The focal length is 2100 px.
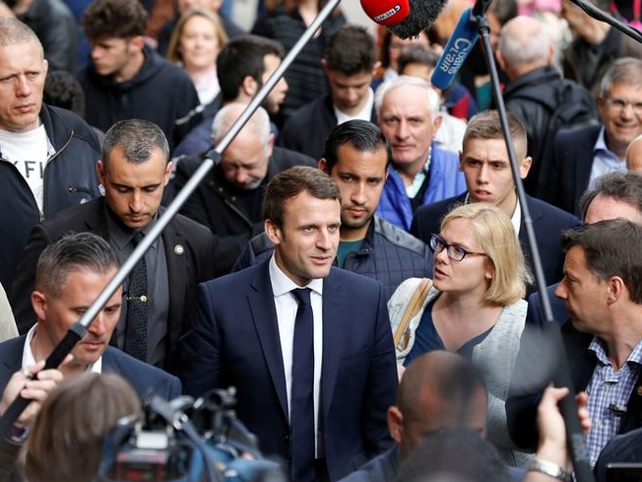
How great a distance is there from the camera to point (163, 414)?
4.84m

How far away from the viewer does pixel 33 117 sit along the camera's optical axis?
10.3 m

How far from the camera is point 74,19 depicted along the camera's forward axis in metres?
17.7

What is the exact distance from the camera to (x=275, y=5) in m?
17.5

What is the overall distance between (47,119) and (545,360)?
15.3ft

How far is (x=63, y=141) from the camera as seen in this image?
1056cm

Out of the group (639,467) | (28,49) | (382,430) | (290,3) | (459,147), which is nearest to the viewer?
(639,467)

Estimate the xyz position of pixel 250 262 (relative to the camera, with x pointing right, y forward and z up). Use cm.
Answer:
(-33, 986, -10)

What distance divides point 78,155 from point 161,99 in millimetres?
3673

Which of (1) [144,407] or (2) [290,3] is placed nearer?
(1) [144,407]

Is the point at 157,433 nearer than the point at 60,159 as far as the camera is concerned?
Yes

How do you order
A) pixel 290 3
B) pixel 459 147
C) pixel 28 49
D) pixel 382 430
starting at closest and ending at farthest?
pixel 382 430 < pixel 28 49 < pixel 459 147 < pixel 290 3

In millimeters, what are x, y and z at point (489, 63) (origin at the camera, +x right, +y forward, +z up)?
(529, 6566, 555)

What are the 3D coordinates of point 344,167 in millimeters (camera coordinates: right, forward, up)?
(117, 10618, 374)

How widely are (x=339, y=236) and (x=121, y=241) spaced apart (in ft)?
3.28

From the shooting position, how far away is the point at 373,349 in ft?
28.6

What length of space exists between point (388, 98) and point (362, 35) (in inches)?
49.5

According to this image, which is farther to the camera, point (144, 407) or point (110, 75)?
point (110, 75)

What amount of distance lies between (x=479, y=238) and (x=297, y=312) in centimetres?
100

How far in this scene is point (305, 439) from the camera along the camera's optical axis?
8492 mm

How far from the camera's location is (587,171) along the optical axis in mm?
12638

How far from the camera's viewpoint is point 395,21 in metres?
7.10

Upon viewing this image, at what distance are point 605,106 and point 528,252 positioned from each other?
8.75 ft
